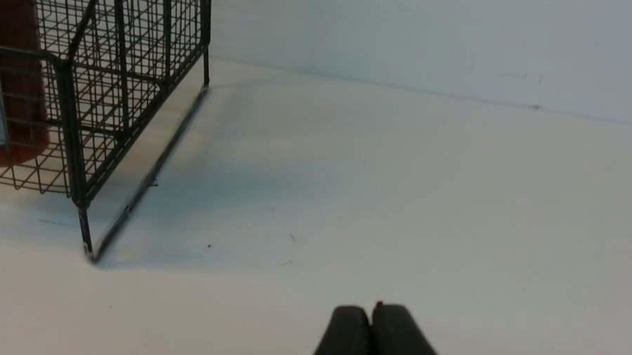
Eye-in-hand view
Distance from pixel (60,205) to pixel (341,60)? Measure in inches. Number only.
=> 11.2
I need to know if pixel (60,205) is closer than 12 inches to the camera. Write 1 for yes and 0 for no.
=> 0
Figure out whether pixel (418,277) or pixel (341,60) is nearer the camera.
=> pixel (418,277)
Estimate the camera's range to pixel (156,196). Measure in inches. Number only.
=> 15.6
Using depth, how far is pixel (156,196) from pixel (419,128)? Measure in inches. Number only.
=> 8.8
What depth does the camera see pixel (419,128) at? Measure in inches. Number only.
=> 20.3
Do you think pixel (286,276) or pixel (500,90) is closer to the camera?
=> pixel (286,276)
